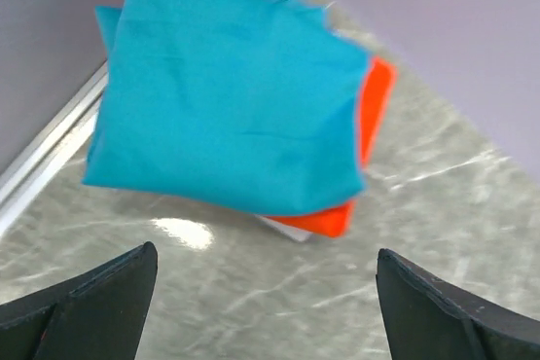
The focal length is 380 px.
The teal cloth near (231, 95) is located 20.0 cm from the end effector's fingertips.
